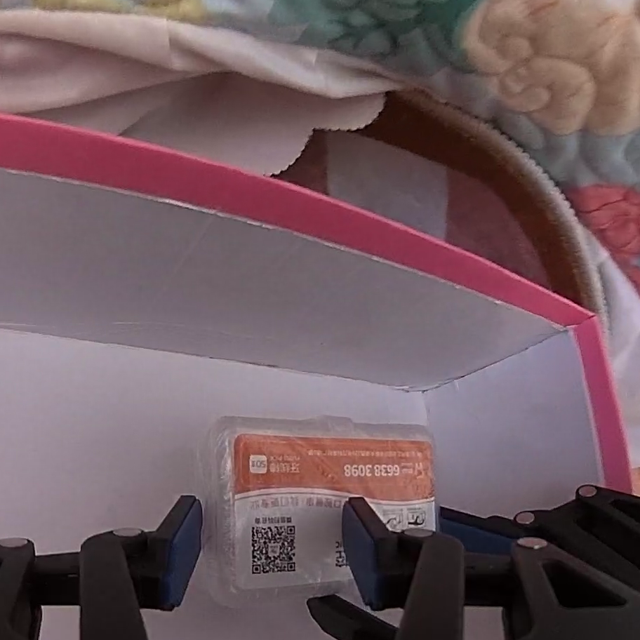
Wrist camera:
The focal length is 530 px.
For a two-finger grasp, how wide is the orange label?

Best guess: 17 mm.

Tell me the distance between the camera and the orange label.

That's 165 mm.

